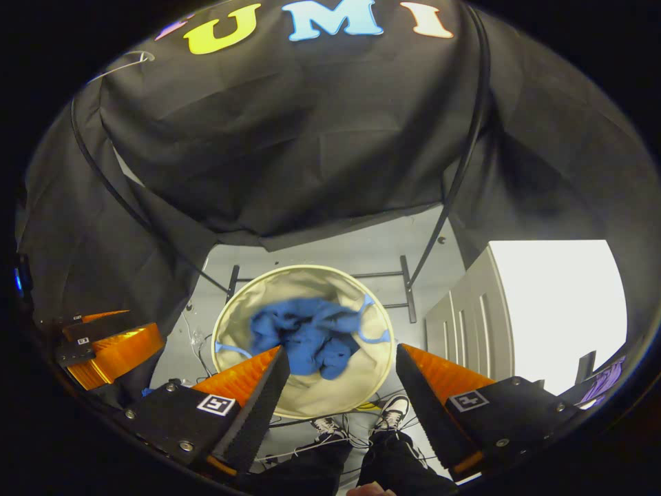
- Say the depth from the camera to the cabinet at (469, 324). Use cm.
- about 39.6 cm
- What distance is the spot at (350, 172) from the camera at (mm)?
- about 847 mm
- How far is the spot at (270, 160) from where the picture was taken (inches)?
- about 29.6 in
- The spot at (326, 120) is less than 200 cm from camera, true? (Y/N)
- Y
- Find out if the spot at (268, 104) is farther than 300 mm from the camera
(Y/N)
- Y
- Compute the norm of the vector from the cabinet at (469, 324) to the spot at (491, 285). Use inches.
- about 5.5 in
